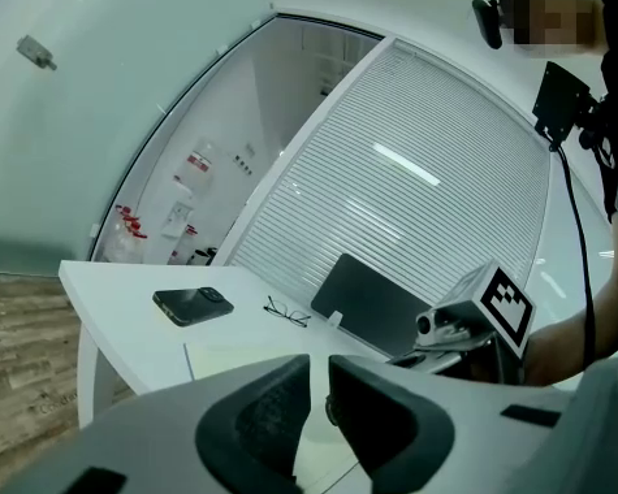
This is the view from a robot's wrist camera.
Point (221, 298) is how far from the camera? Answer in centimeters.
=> 35.7 cm
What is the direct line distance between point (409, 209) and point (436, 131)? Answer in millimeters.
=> 447 mm
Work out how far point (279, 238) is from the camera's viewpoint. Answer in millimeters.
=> 764 mm
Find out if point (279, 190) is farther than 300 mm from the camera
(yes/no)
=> yes
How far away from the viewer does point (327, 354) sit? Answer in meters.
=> 0.409 m
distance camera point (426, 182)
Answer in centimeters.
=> 73.1 cm
